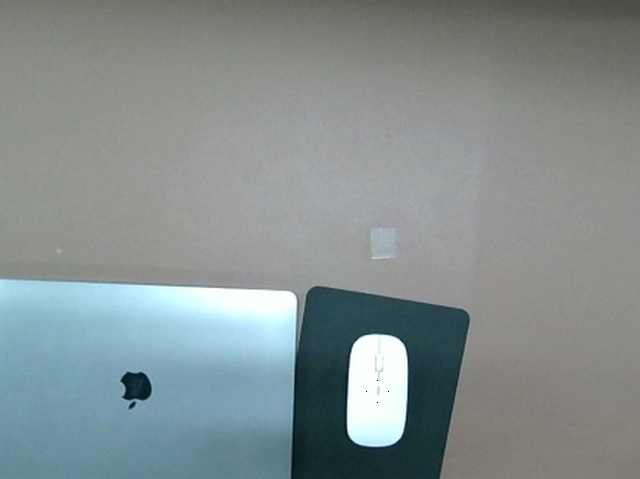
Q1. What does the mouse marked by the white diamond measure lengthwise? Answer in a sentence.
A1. In real life, the mouse marked by the white diamond is about 11.1 cm long.

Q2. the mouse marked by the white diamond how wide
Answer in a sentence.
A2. The mouse marked by the white diamond is approximately 5.8 cm in width.

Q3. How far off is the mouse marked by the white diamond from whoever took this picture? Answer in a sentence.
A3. Looking through the camera, the mouse marked by the white diamond is about 54.6 cm away.

